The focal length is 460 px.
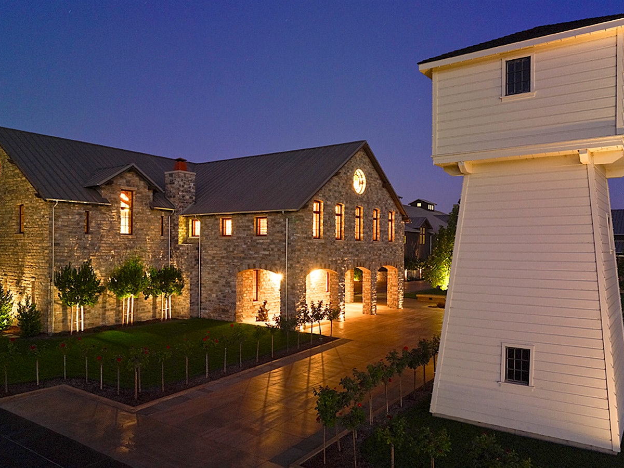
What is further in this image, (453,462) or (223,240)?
(223,240)

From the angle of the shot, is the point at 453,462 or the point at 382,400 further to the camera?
the point at 382,400

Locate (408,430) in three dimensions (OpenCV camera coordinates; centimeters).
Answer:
(214, 433, 1006)

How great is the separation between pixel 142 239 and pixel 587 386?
2085cm

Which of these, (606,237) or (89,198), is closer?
(606,237)

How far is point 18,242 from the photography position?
71.0 feet

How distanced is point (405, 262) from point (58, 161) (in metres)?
37.3

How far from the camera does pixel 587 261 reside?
9443mm

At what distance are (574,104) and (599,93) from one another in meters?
0.46

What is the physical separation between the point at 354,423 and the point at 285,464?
157 centimetres

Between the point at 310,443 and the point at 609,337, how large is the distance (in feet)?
21.3

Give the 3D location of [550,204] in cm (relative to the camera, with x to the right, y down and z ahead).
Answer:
(523, -64, 1003)

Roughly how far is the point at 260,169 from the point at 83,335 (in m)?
13.4

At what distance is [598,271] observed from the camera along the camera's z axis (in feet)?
30.4

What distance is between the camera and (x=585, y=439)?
9.13m

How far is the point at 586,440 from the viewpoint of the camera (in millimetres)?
9122

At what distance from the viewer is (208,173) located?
30369mm

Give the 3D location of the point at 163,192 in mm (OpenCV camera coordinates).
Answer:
(-8327, -2347, 25649)

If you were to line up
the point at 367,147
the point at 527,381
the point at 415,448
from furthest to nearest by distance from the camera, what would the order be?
the point at 367,147 → the point at 527,381 → the point at 415,448

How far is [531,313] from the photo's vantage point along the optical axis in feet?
32.5

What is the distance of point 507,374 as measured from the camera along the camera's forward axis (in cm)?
1006

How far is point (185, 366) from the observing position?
15144 millimetres

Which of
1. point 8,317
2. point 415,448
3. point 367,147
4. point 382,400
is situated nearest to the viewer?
point 415,448
